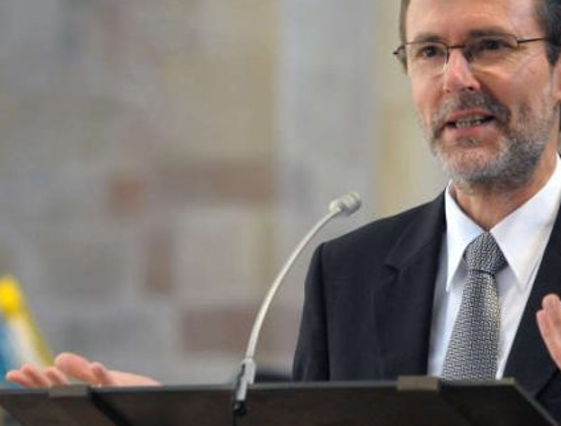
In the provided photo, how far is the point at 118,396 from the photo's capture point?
673cm

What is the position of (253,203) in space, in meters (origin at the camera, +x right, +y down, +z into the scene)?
(-0.13, -0.05, 20.46)

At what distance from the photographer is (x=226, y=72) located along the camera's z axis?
20658mm

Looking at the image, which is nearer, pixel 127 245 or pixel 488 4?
pixel 488 4

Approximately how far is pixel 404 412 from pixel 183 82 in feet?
47.3

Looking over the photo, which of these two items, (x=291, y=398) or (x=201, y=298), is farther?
(x=201, y=298)

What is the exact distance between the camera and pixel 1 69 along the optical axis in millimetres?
22357

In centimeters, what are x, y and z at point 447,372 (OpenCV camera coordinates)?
(31, 30, 800)

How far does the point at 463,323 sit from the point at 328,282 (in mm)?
714

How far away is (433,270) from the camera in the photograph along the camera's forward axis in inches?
333

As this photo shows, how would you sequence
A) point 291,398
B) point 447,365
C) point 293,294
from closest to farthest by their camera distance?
point 291,398 → point 447,365 → point 293,294

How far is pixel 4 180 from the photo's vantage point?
72.3 feet

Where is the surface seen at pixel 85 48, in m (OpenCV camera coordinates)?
(-0.99, -0.83, 21.63)

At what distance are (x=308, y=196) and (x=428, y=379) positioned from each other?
14.2 m

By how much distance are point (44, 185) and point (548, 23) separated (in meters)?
13.5

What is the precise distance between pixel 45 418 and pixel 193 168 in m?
13.9

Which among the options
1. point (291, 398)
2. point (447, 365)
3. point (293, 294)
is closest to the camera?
point (291, 398)

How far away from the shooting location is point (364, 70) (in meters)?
20.9

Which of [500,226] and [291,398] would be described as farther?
[500,226]

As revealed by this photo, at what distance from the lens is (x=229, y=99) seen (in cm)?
2060

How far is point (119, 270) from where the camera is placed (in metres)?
21.2

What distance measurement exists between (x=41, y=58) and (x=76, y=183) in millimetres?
786

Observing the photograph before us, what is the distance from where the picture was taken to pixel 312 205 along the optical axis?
20562mm
